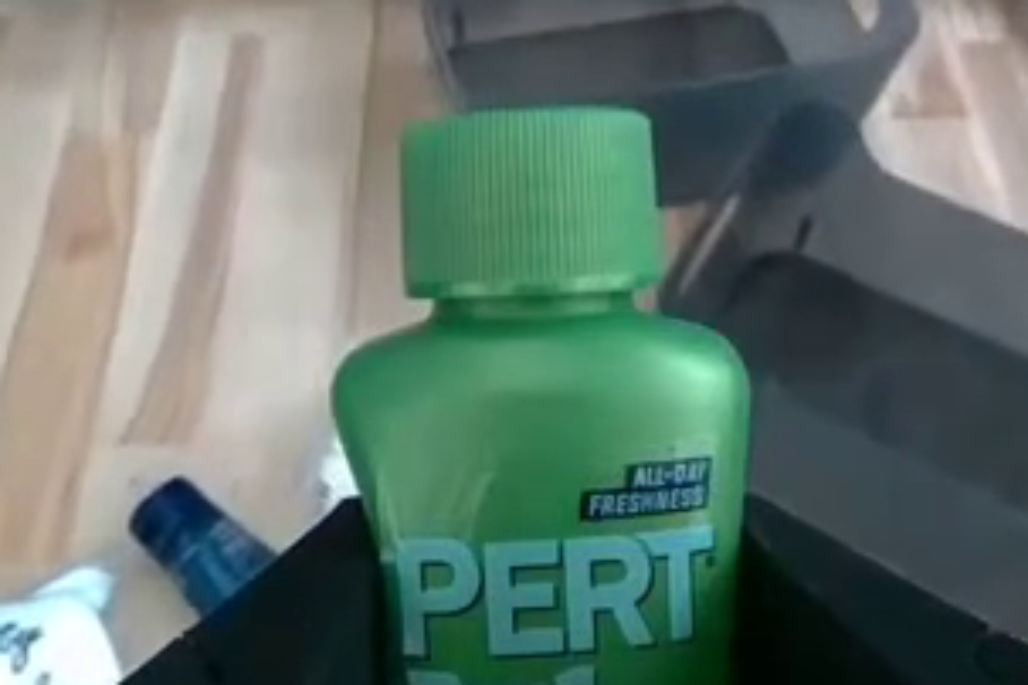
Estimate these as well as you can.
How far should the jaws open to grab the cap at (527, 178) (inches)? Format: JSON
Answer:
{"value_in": 0.6}
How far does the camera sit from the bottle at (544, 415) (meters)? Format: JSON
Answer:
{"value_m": 0.088}
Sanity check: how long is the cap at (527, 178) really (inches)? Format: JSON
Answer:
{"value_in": 0.8}
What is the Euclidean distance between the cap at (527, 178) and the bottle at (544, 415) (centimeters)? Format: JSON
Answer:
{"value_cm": 1.9}
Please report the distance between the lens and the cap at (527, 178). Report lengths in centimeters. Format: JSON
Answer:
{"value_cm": 9.0}
